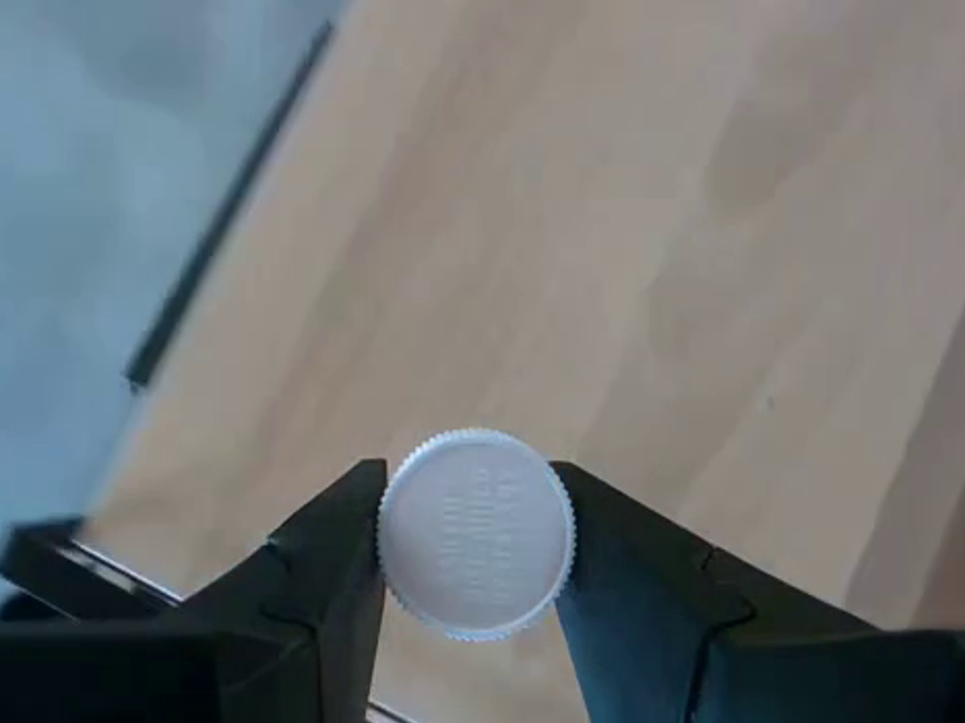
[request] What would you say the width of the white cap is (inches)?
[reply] 0.9
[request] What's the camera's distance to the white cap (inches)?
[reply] 3.2
